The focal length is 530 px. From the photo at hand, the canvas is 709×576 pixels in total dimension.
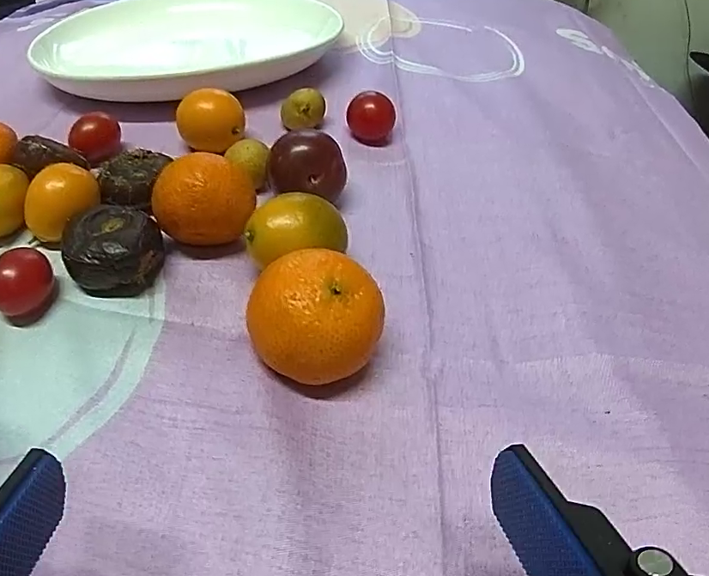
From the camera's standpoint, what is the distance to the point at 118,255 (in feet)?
0.632

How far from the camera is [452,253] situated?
0.782ft

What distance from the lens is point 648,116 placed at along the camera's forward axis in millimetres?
386

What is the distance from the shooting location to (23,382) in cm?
16.6

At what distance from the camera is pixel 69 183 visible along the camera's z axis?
212mm

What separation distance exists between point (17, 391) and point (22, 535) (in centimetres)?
10.6

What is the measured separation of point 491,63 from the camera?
40.8cm

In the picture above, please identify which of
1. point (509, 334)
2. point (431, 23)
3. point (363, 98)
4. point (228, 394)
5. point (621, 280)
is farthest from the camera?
point (431, 23)

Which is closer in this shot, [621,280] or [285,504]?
[285,504]

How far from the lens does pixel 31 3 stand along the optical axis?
557mm

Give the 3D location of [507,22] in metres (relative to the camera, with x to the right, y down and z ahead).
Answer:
(0.170, -0.279, 0.496)

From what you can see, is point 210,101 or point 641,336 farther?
point 210,101

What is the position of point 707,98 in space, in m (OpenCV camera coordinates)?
(0.962, -0.502, 1.119)

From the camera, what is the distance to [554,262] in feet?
0.781

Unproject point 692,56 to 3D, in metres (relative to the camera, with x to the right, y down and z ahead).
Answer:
(0.813, -0.537, 0.971)

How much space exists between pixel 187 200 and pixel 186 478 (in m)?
0.109

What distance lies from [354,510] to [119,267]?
12.6 cm

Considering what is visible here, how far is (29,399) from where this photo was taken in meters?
0.161

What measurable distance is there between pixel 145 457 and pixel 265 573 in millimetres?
55

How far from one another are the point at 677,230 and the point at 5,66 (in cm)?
55.4

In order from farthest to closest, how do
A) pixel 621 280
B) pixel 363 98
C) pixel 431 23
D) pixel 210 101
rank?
pixel 431 23
pixel 363 98
pixel 210 101
pixel 621 280

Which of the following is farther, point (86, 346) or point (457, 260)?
point (457, 260)

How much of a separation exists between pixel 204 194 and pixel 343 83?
8.14 inches
